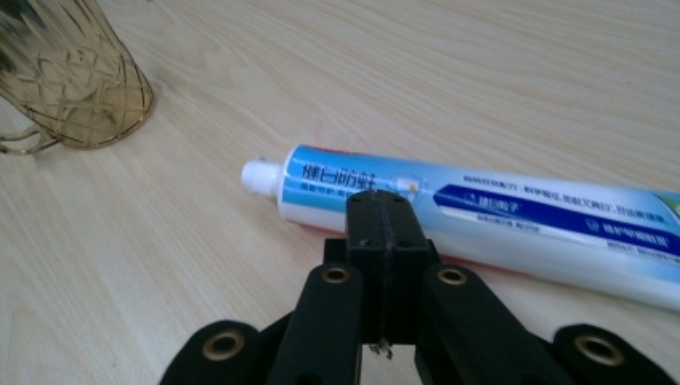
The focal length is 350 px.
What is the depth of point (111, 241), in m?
0.189
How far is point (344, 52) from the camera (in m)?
0.260
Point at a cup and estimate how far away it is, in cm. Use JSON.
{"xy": [74, 82], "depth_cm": 20.3}
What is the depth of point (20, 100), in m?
0.198
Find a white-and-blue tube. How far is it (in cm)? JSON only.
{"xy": [589, 236], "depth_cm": 13.2}
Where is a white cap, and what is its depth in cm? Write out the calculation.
Pixel: (260, 172)
Endpoints: (257, 192), (264, 159)
Span in pixels = sqrt((264 - 257)^2 + (192 - 159)^2) = 34 px
Real span ≈ 1.6 cm
Distance = focal length * real span / span in pixels = 350 * 1.6 / 34 = 16.5 cm
